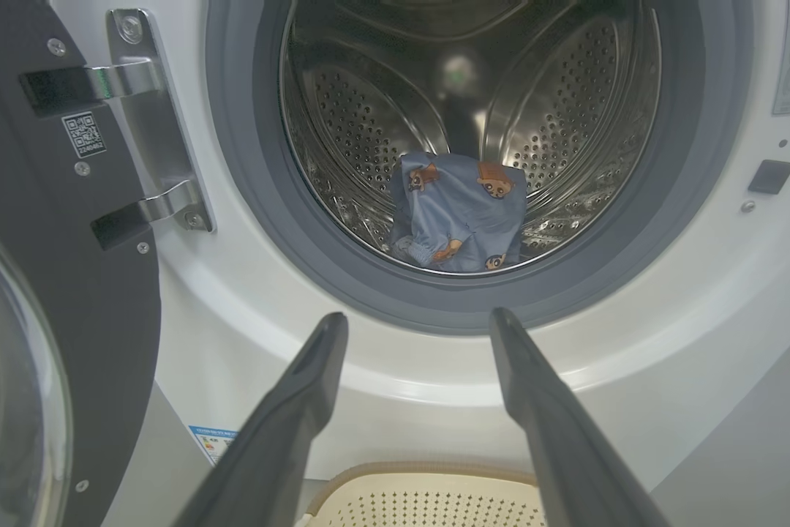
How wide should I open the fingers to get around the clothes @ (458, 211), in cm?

Roughly 15.5 centimeters.

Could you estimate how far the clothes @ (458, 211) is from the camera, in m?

About 0.394 meters.

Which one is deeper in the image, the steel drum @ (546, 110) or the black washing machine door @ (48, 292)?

The steel drum.

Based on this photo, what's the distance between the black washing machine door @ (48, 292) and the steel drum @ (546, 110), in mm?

approx 600 millimeters

